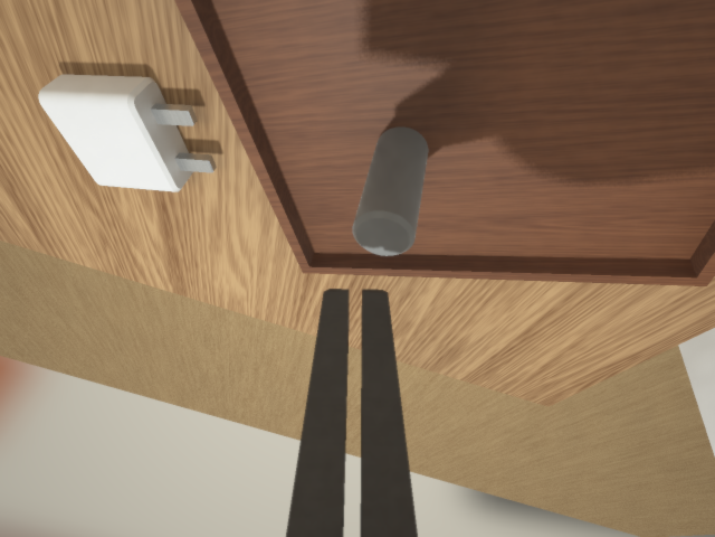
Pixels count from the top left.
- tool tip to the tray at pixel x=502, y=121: 8.0 centimeters
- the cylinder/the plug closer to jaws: The cylinder
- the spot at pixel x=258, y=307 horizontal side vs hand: Left
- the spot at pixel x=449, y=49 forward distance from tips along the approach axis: 6.5 centimeters
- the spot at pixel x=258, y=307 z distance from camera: 27.7 centimeters
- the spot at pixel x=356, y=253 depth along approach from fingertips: 7.0 centimeters
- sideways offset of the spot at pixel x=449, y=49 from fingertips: 2.8 centimeters to the right
